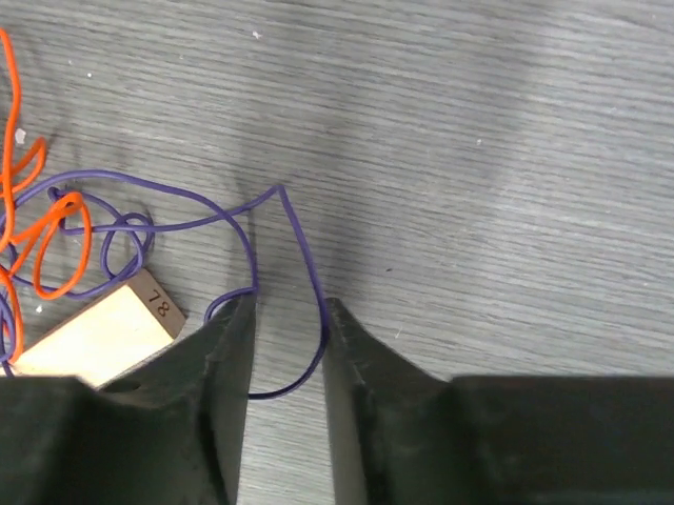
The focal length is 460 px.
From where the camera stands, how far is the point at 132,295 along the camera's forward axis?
0.139 meters

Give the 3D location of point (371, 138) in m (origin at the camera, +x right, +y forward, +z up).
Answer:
(0.010, 0.135, 0.034)

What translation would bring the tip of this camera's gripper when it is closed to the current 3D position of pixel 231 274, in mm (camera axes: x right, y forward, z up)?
(-19, 2, 10)

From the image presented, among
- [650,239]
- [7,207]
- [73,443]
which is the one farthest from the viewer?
[650,239]

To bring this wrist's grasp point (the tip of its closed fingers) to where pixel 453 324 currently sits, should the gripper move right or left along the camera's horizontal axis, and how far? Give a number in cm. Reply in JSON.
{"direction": "right", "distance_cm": 5.5}

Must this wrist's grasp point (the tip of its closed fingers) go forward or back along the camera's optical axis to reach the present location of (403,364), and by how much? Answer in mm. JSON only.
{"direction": "back", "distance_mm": 57}

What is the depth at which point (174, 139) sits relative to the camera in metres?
0.135

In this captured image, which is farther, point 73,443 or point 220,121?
point 220,121

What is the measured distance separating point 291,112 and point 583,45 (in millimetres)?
80

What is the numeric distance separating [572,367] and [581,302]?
0.081ft

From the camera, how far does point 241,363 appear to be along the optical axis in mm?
108

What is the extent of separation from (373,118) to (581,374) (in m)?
0.112

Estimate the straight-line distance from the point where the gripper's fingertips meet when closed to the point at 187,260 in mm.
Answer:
36

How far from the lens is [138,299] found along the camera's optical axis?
0.458 feet

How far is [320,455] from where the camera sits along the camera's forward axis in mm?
177

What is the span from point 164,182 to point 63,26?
0.052 metres

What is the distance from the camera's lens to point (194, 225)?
142 millimetres

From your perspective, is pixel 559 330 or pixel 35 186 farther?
pixel 559 330

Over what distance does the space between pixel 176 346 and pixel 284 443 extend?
0.098m

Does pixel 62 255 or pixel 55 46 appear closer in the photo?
pixel 55 46

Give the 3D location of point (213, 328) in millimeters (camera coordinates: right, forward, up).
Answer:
(-30, 107, -18)

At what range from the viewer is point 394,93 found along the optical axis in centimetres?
13.1

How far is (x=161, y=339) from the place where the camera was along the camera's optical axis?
144 millimetres

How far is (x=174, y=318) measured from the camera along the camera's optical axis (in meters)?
0.149

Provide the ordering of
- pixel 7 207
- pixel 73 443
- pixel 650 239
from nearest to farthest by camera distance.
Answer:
pixel 73 443, pixel 7 207, pixel 650 239

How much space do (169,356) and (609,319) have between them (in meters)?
0.138

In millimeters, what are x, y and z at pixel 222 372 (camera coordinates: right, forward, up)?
(-21, 83, -23)
